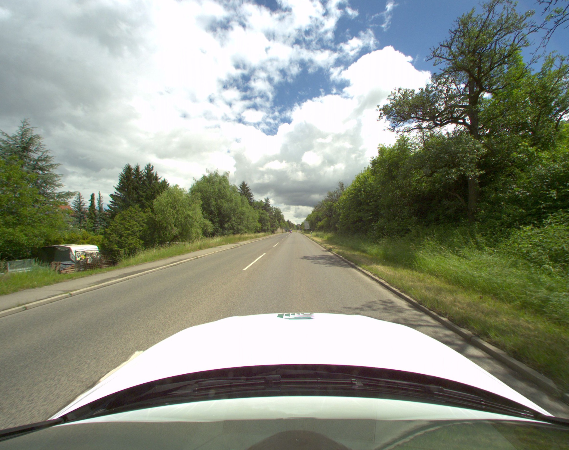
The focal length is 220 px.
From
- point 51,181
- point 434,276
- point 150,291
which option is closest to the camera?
point 150,291

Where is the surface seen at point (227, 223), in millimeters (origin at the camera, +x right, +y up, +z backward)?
(-9193, 181, -37076)

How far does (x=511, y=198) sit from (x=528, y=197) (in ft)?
2.29

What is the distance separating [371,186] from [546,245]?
12627 mm

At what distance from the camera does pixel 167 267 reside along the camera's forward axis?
1111 cm

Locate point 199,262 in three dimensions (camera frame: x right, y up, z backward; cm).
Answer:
(-461, -201, -1236)

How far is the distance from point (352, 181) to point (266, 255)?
1298 centimetres

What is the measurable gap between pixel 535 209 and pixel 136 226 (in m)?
26.7

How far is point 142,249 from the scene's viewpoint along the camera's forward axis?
834 inches

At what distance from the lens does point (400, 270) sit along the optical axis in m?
7.44

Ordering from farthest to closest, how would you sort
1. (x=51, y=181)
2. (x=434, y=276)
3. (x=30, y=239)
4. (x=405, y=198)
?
(x=51, y=181) > (x=30, y=239) > (x=405, y=198) > (x=434, y=276)

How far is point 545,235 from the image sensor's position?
5968mm

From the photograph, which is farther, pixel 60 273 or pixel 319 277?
pixel 60 273

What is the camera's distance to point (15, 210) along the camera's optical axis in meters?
17.6

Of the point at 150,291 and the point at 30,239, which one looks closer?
the point at 150,291

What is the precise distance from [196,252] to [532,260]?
1811 centimetres

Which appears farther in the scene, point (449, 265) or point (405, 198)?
point (405, 198)

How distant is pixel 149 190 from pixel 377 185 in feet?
138

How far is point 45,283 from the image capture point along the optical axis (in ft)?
25.4

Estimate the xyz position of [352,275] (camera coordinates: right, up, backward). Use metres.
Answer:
(2.24, -1.61, -7.24)

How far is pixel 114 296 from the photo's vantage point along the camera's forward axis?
6074mm

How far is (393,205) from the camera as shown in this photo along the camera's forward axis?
609 inches

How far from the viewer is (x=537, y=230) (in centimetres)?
650
